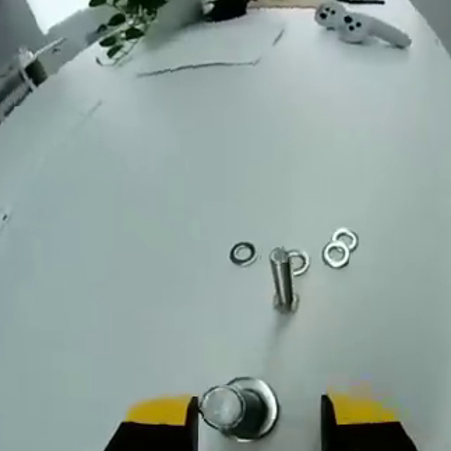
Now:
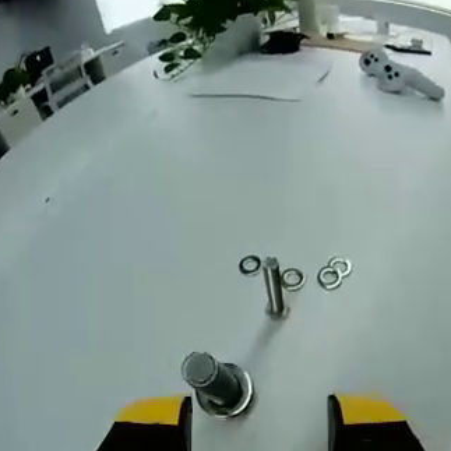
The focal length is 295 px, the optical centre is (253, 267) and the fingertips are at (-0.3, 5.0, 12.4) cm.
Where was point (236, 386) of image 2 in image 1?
[260, 405]
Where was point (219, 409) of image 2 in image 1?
[245, 432]
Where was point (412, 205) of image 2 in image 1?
[405, 162]
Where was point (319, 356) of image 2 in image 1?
[338, 347]
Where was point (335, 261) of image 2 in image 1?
[338, 234]
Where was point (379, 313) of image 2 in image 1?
[394, 288]
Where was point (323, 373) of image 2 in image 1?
[347, 366]
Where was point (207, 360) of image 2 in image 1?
[231, 397]
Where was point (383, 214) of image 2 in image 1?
[377, 175]
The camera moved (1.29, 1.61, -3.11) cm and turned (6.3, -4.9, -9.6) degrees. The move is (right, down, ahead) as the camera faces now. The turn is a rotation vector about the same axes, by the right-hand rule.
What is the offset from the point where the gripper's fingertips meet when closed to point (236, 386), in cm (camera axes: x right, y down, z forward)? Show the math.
Same point in image 1: (260, 405)
Lens distortion: large, but it has little effect on this depth
With the camera's turn undone = (260, 405) rotated by (-6.3, 4.9, 9.6) degrees = (259, 448)
Shift in y = 448 − 386 = 62 px
Pixels from centre = 448 − 267 = 181 px
Depth = (focal length × move down − pixels from centre × move ahead) ÷ shift = (295 × 1.61 − 181 × (-3.11)) ÷ 62 = (474.95 − (-562.91)) ÷ 62 = 1037.86 ÷ 62 = 16.7 cm
Right of the camera ≈ -1.0 cm
Down from the camera ≈ 7.2 cm
From the fingertips = (right, down, depth) − fingertips = (-1.0, 7.2, 16.7) − (-0.3, 5.0, 12.4) = (-0.7, 2.2, 4.3) cm
Between the fingers? no
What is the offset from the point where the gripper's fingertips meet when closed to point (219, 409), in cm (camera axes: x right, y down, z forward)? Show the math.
Same point in image 1: (245, 432)
Lens distortion: large, but it has little effect on this depth
With the camera's turn undone = (245, 432) rotated by (-6.3, 4.9, 9.6) degrees = (238, 475)
Shift in y = 475 − 409 = 66 px
Pixels from centre = 475 − 267 = 208 px
Depth = (focal length × move down − pixels from centre × move ahead) ÷ shift = (295 × 1.61 − 208 × (-3.11)) ÷ 66 = (474.95 − (-646.88)) ÷ 66 = 1121.83 ÷ 66 = 17.0 cm
Right of the camera ≈ -2.1 cm
Down from the camera ≈ 9.0 cm
From the fingertips = (right, down, depth) − fingertips = (-2.1, 9.0, 17.0) − (-0.3, 5.0, 12.4) = (-1.8, 4.0, 4.6) cm
Between the fingers? no
